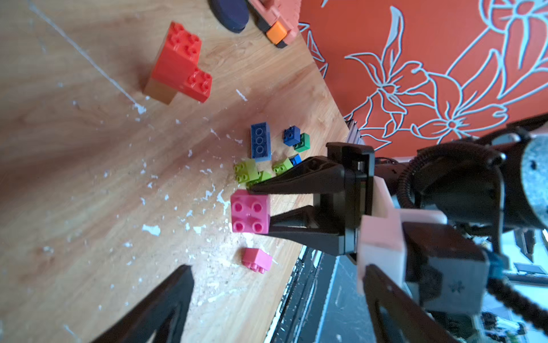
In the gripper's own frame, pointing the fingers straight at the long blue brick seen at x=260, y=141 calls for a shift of 3.0 cm to the left and 3.4 cm down.
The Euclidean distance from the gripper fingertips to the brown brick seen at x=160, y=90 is 24.9 cm.
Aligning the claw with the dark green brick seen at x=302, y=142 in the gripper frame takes 5.8 cm to the right and 6.2 cm down.
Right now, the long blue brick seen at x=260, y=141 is 27.5 cm from the gripper tips.
